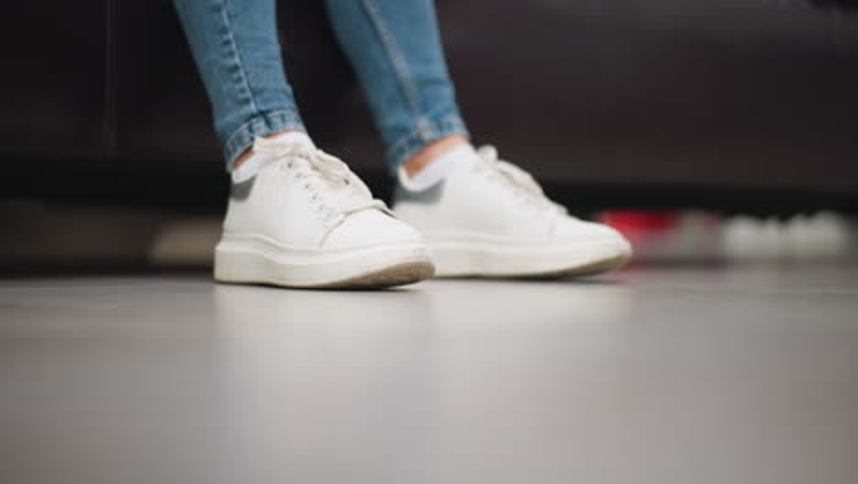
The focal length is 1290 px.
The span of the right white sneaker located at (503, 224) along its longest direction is 0.3m.
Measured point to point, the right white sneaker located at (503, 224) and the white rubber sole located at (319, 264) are 0.3m apart.
